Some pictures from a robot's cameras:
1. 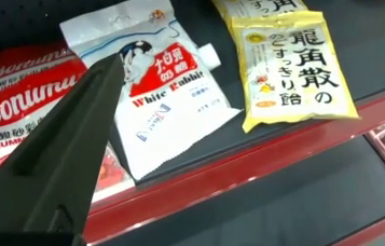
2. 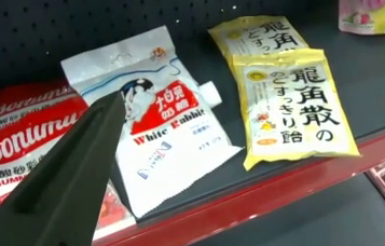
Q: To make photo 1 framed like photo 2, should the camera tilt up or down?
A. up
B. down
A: A
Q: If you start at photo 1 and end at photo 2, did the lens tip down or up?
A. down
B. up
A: B
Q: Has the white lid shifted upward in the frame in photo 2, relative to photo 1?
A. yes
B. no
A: B
